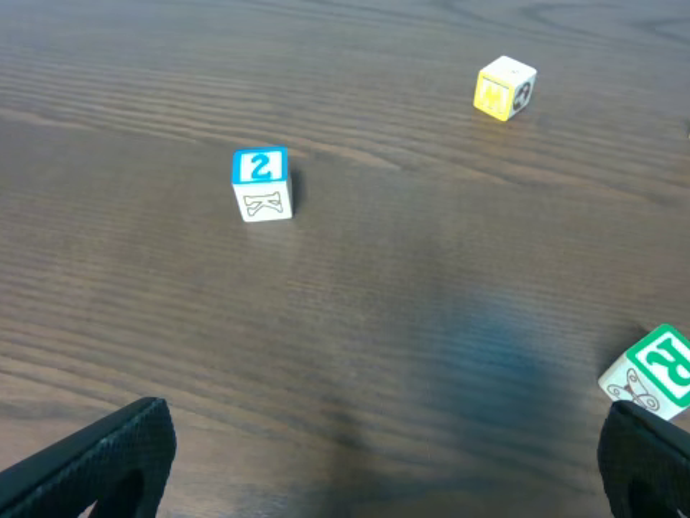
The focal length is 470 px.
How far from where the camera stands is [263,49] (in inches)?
15.80

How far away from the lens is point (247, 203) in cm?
26.7

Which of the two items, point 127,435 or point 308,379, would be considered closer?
point 127,435

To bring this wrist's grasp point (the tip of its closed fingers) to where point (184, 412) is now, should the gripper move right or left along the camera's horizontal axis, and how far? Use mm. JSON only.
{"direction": "left", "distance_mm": 78}

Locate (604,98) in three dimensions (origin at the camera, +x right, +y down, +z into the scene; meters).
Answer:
(0.203, -0.126, 0.348)

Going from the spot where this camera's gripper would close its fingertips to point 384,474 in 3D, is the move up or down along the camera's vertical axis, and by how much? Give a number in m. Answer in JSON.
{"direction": "down", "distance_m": 0.055}

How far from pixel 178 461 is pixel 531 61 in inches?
15.15

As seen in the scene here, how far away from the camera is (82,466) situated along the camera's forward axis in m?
0.072

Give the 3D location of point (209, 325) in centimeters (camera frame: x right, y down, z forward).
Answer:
(-6.7, 3.3, 24.0)

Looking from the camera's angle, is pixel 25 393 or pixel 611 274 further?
pixel 611 274

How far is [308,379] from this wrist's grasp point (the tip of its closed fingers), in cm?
12.9

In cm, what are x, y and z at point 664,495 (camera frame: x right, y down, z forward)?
(5.2, 3.8, 7.1)

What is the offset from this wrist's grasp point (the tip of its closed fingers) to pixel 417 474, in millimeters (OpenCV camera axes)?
(23, 56, 97)

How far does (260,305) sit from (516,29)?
355 millimetres

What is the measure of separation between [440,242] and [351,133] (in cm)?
11.2

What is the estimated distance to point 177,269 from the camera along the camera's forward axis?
0.860ft

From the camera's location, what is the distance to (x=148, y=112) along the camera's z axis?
35.0 centimetres

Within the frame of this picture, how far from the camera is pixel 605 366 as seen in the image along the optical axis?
0.215 m

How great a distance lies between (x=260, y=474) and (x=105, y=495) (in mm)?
127

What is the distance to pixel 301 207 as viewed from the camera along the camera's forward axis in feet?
0.941

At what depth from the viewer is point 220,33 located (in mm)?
420

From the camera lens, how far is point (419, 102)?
1.147 ft

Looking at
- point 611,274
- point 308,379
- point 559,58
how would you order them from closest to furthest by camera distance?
1. point 308,379
2. point 611,274
3. point 559,58

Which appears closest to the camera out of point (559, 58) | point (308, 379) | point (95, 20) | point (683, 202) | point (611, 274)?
point (308, 379)

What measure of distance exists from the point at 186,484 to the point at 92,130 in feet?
0.846

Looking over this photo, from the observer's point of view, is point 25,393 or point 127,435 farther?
point 25,393

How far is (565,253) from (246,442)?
0.195 m
